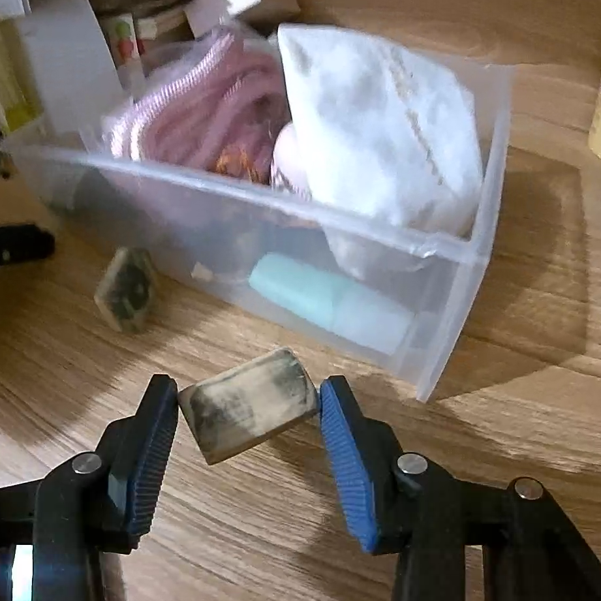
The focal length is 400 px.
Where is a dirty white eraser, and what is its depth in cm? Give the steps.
Location: (246, 406)
Edges: (191, 431), (309, 376)
Span in the image = √((309 - 191)² + (431 - 376)²) = 130 px
True span ≈ 3.9 cm
Distance from the camera = focal length · true span / span in the image = 400 · 3.9 / 130 = 12.0 cm
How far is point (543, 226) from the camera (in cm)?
18.5
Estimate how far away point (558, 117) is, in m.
0.250
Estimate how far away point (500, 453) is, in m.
0.118
